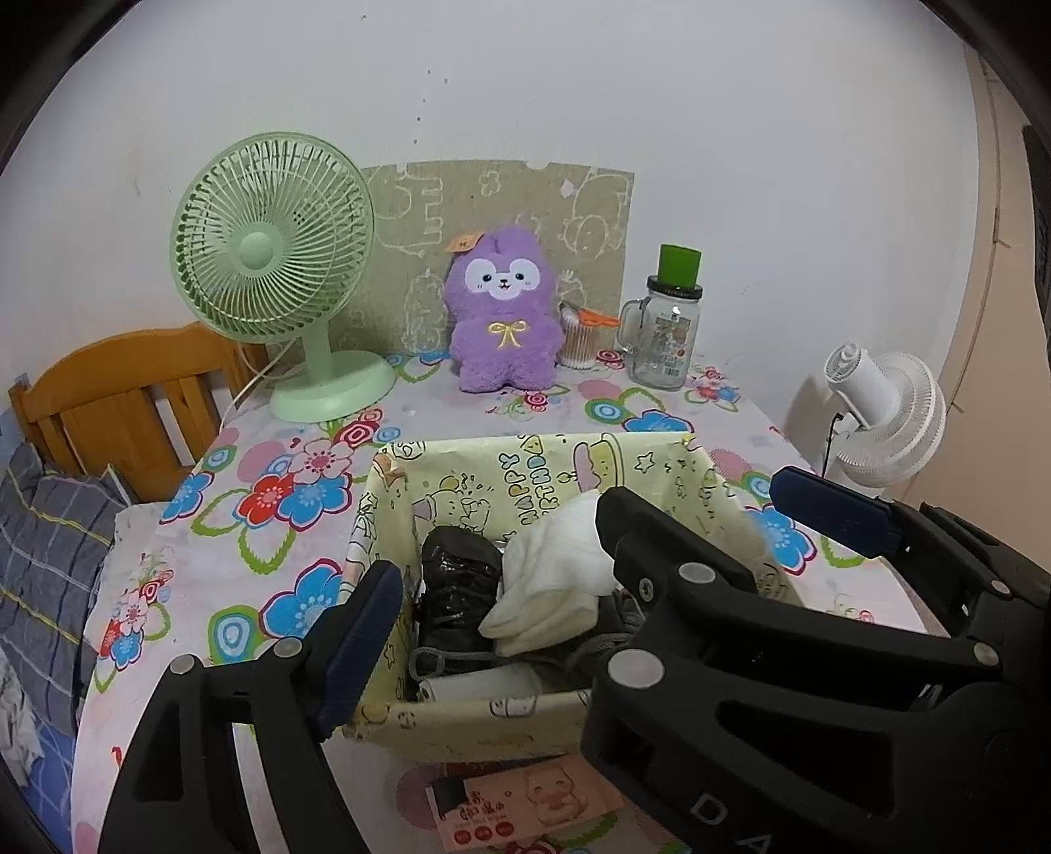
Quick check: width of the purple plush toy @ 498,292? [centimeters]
12.2
